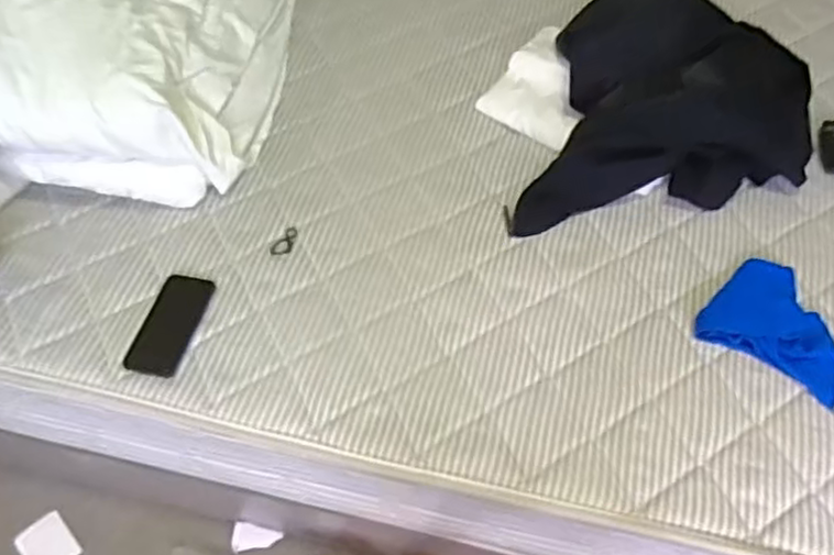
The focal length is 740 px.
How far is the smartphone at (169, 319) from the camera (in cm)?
107.3
